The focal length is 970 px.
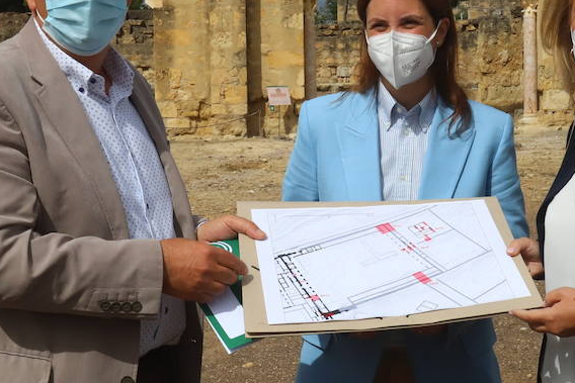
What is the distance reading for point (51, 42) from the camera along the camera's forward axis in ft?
6.84

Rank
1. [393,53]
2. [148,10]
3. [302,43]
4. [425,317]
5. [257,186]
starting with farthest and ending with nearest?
[148,10] > [302,43] > [257,186] > [393,53] > [425,317]

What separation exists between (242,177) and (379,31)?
807cm

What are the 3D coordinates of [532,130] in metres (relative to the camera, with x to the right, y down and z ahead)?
(3.74, -0.92, 14.55)

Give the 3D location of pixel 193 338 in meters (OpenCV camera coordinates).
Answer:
(-0.20, 0.32, 2.17)

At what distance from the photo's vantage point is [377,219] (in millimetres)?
2095

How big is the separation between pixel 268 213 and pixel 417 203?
331 millimetres

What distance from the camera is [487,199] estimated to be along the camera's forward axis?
2.14 m

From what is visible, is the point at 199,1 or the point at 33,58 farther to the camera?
the point at 199,1

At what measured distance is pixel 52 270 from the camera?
176 centimetres

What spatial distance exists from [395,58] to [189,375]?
0.90 metres

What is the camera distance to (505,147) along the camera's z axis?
2379 mm

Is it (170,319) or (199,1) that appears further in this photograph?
(199,1)

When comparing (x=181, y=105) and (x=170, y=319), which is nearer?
(x=170, y=319)

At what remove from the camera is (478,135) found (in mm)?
2360

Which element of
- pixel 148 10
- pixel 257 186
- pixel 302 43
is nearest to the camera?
pixel 257 186

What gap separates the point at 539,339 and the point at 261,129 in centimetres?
1013

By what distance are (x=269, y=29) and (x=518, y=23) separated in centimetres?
727

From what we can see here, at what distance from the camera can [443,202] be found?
84.1 inches

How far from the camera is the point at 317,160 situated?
96.3 inches

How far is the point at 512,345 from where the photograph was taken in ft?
16.7

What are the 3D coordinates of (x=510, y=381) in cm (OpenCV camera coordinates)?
(105, 90, 456)

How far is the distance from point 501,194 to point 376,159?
32 centimetres
